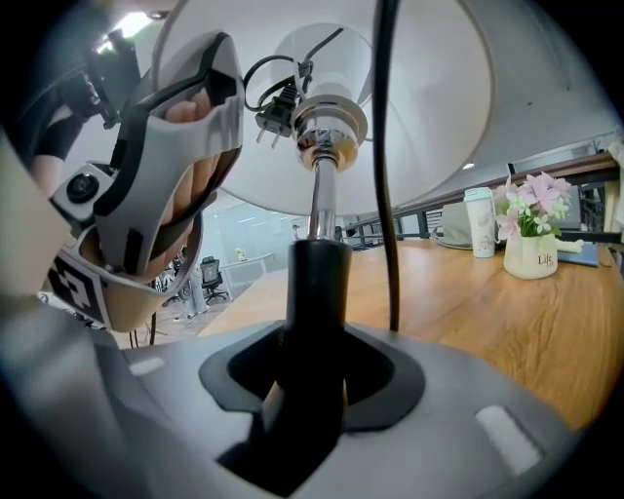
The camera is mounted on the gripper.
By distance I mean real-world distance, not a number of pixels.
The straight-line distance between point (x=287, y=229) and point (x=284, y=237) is 8.0 inches.
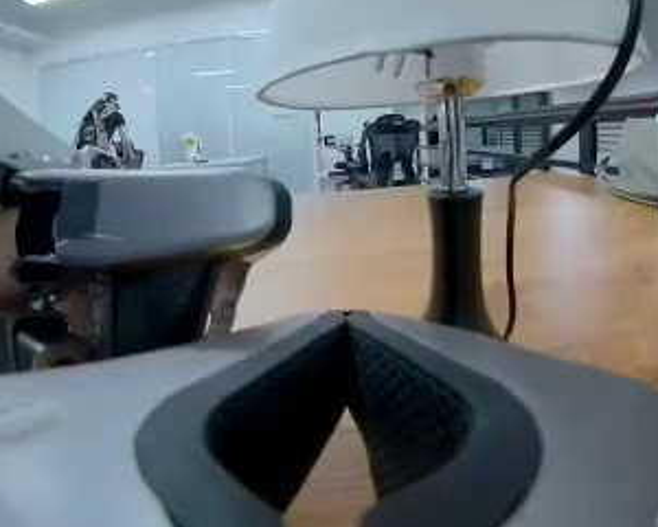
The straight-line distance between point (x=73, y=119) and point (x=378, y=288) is 185.3 inches.
